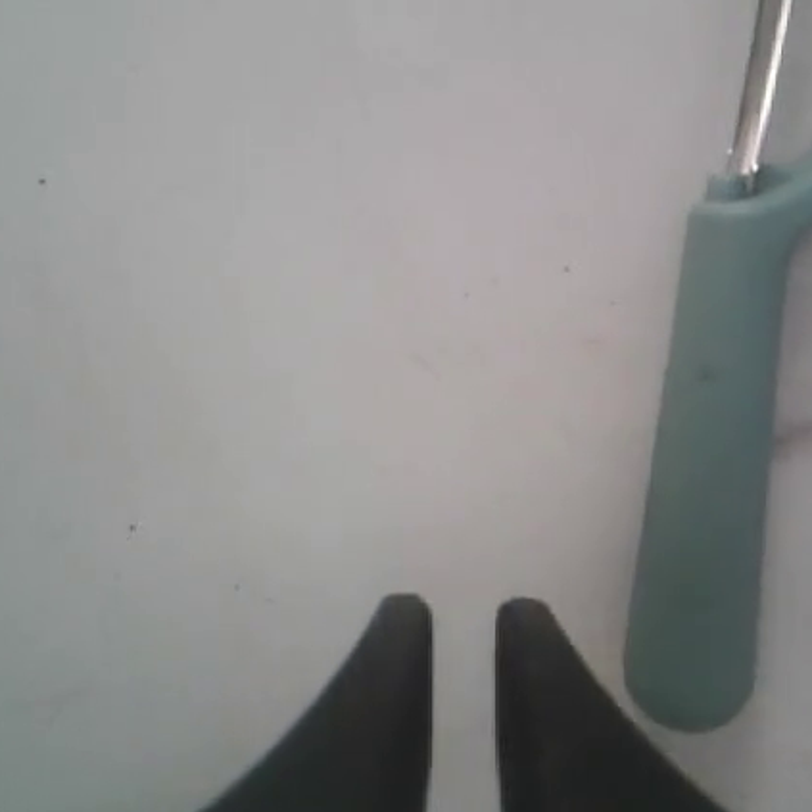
How far left or right, up or down, and forward or back must the fingertips move to reach the pale teal peeler at pixel (713,442)? Round it.

4cm to the right, 1cm up, 5cm forward

